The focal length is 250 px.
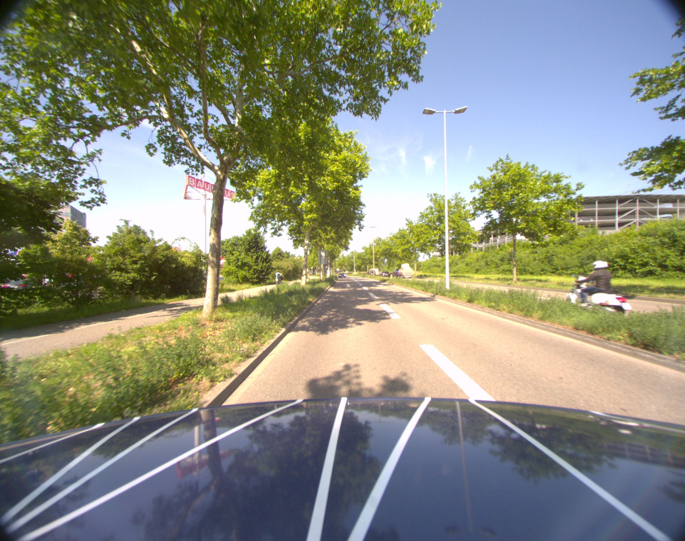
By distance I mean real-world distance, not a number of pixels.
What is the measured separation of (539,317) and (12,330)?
14780 millimetres

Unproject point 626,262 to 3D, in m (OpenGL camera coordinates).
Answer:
(25.82, 0.67, -22.20)

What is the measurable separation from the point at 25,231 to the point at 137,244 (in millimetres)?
4747

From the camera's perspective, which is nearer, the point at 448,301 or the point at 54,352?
the point at 54,352

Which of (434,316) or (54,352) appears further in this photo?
(434,316)

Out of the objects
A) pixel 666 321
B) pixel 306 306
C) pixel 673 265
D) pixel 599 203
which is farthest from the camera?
pixel 599 203

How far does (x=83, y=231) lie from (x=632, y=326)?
26841mm

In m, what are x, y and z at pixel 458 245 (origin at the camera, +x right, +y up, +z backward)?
(16.32, 3.45, -34.65)

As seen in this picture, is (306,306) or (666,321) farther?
(306,306)

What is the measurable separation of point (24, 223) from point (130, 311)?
442cm

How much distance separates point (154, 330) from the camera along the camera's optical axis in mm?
7039

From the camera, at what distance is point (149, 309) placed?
38.7 feet

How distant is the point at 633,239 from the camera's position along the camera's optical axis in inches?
965

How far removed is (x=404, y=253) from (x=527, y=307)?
59842 millimetres

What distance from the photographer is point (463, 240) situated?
1293 inches

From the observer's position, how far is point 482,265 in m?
48.8

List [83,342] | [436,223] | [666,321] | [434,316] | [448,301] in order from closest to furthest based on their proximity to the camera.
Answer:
[666,321], [83,342], [434,316], [448,301], [436,223]

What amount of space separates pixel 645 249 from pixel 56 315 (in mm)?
39318

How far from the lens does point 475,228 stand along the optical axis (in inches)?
1286

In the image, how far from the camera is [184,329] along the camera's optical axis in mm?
6143

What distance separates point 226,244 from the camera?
92.3ft

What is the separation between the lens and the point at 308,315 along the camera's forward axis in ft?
30.1

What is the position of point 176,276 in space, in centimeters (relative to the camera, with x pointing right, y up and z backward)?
(-1027, -40, -1548)
